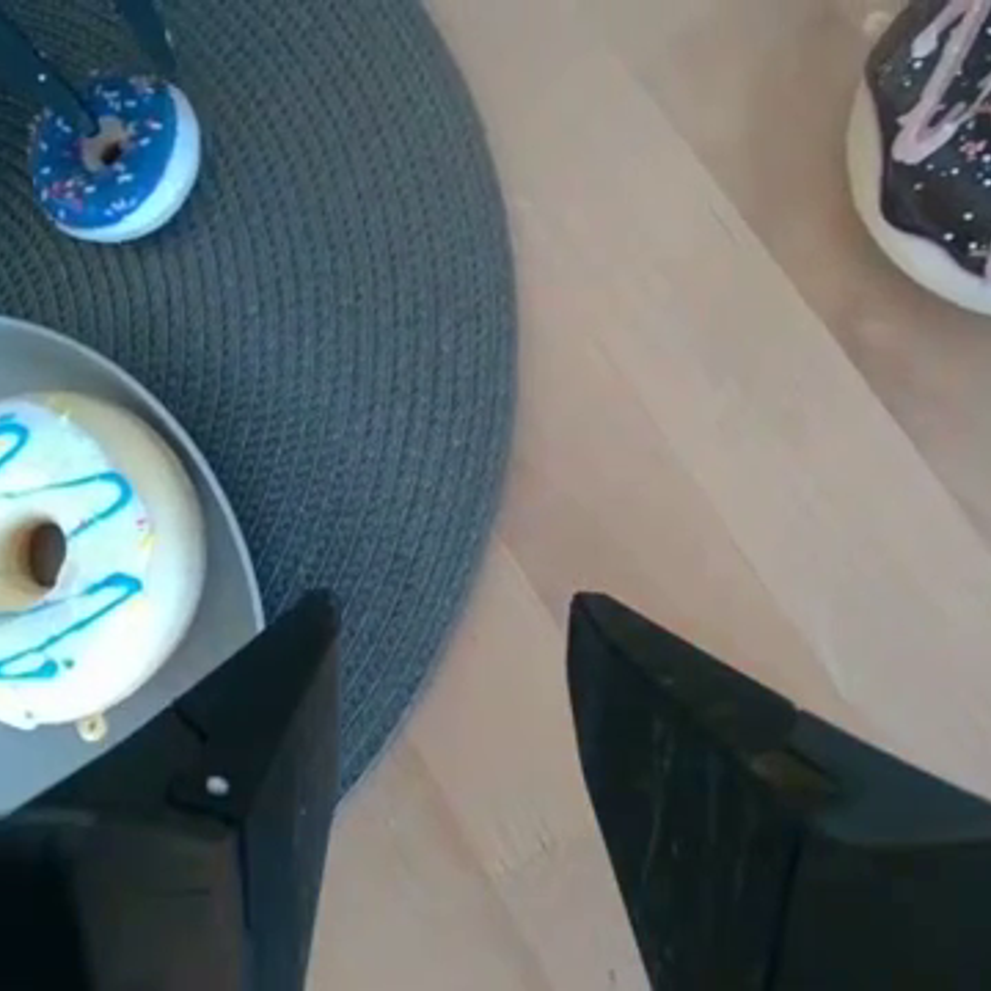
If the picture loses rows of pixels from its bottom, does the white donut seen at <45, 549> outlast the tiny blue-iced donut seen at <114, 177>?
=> no
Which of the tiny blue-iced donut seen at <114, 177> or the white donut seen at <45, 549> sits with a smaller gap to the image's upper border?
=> the tiny blue-iced donut
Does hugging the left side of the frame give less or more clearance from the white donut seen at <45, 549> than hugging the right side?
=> less
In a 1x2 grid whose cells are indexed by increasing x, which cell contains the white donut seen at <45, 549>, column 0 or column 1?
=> column 0
